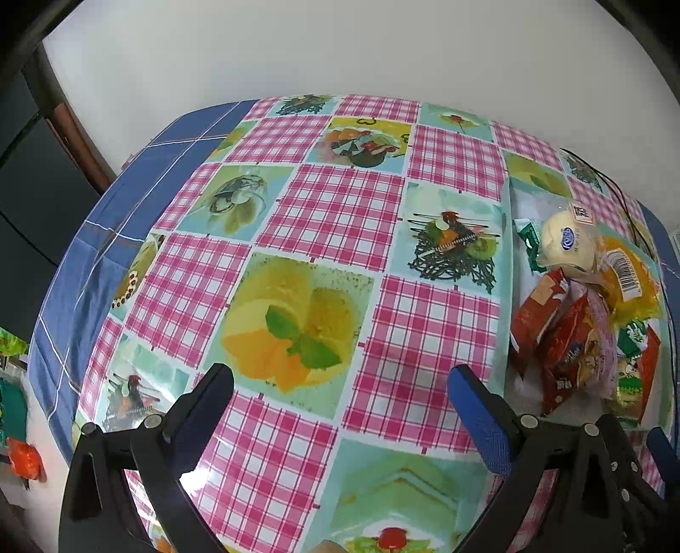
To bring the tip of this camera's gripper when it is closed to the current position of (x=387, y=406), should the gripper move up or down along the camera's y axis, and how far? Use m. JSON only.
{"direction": "down", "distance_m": 0.043}

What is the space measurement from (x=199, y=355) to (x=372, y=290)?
15.2cm

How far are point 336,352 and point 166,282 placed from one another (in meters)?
0.189

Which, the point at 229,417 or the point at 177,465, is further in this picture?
the point at 229,417

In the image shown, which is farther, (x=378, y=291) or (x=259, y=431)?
(x=378, y=291)

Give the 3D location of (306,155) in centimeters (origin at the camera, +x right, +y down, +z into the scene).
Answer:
(-4.0, -16.7, 28.6)

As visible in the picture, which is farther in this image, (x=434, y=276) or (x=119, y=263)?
(x=119, y=263)

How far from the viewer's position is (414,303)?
19.6 cm

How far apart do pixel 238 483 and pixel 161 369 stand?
119 millimetres

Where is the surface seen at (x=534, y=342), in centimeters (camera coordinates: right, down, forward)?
(12.1, 3.1, 12.7)

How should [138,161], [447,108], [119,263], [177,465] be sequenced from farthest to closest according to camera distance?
[138,161], [447,108], [119,263], [177,465]

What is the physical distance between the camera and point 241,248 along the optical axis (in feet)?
0.765

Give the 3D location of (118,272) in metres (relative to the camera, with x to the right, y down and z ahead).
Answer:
(-0.280, -0.025, 0.243)

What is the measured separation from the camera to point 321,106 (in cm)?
33.9

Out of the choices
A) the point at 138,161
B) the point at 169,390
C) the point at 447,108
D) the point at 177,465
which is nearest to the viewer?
the point at 177,465

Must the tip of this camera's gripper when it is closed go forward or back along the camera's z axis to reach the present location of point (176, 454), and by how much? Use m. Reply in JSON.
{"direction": "back", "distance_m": 0.075}

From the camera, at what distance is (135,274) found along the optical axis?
238mm

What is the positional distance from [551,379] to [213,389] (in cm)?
21.0

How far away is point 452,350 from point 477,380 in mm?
93

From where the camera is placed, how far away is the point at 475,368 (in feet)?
0.554

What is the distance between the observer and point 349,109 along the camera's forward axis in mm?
326

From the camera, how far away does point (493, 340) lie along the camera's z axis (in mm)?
176

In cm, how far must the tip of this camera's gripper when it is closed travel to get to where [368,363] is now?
5.5

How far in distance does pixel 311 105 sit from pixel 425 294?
0.356 metres

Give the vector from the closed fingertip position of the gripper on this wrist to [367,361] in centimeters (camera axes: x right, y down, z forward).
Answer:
(2.1, 1.4, 4.9)

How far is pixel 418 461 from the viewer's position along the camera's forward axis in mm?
144

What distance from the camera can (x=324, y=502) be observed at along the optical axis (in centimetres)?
13.3
